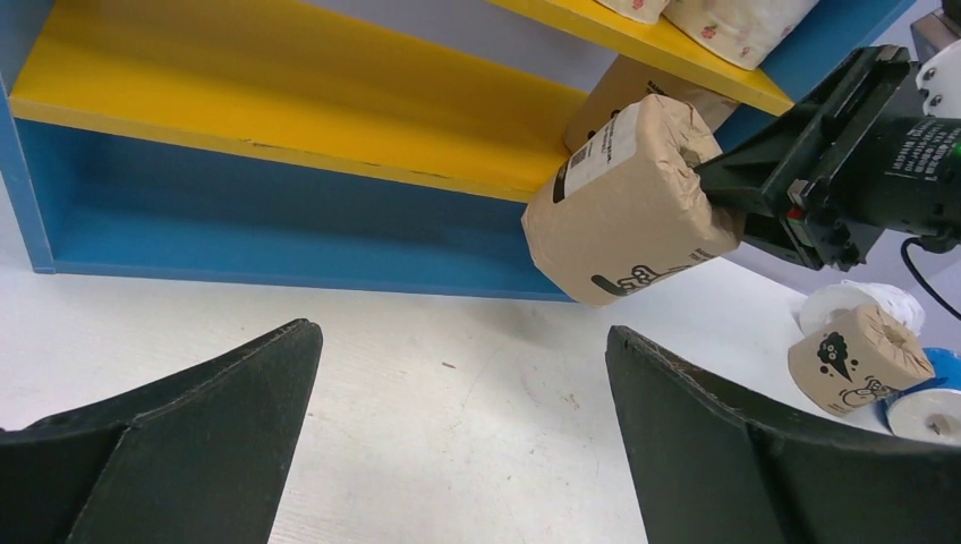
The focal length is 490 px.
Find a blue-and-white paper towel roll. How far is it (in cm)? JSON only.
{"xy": [923, 410], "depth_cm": 63.2}
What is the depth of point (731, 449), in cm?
7.6
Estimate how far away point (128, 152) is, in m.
0.406
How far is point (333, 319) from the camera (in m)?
0.407
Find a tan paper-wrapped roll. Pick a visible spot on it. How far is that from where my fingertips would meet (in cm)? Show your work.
Where the fingertips would meet: pixel (460, 334), depth ≈ 14.9 cm
Tan paper-wrapped roll: pixel (626, 223), depth ≈ 30.0 cm
Forward = object depth - fingertip depth = 30.0 - 14.9 = 15.1 cm
Right of the fingertips ≈ 9.6 cm
Down from the fingertips ≈ -5.0 cm
Total distance = sqrt(forward^2 + right^2 + down^2) = sqrt(15.1^2 + 9.6^2 + (-5.0)^2) = 18.6 cm
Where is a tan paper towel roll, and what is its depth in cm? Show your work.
Position in the image: (859, 362)
Opposite edges: (836, 319), (877, 401)
Size in pixels = sqrt((877 - 836)^2 + (401 - 319)^2) = 92 px
Real size ≈ 10.7 cm
Distance = focal length * real size / size in pixels = 490 * 10.7 / 92 = 57.0 cm
